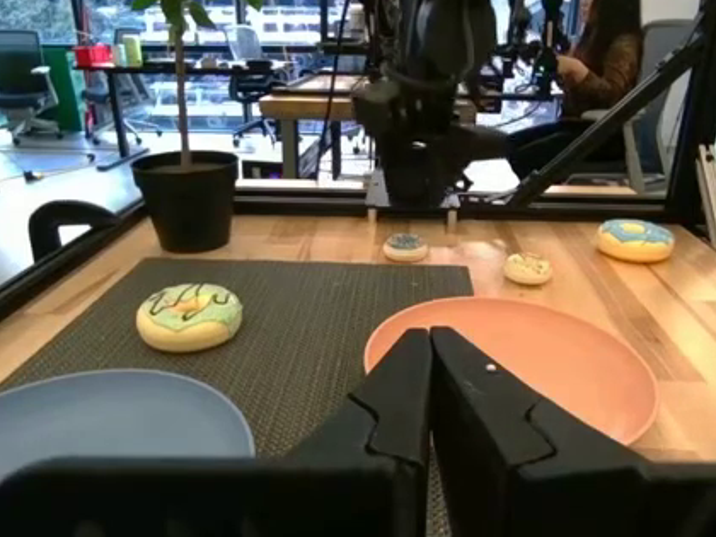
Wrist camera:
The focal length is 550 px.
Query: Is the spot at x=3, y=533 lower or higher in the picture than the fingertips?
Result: Lower.
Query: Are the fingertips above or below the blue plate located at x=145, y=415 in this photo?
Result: Above.
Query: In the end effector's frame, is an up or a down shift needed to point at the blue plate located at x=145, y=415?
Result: Down.
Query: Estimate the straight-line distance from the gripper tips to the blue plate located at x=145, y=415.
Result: 274 mm.
